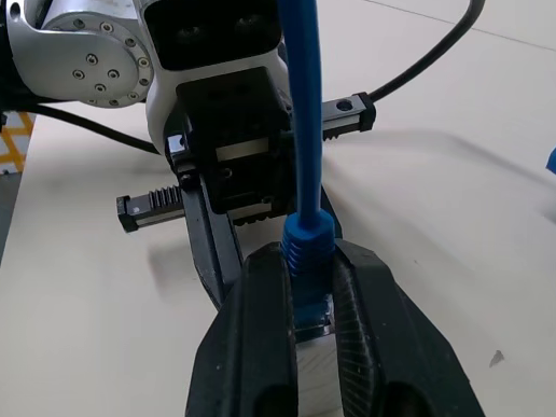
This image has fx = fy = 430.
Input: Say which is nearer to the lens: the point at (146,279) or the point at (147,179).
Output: The point at (146,279)
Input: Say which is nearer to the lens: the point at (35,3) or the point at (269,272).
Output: The point at (269,272)
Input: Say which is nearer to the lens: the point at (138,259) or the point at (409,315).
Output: The point at (409,315)
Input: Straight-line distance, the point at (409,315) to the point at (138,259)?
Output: 147 mm
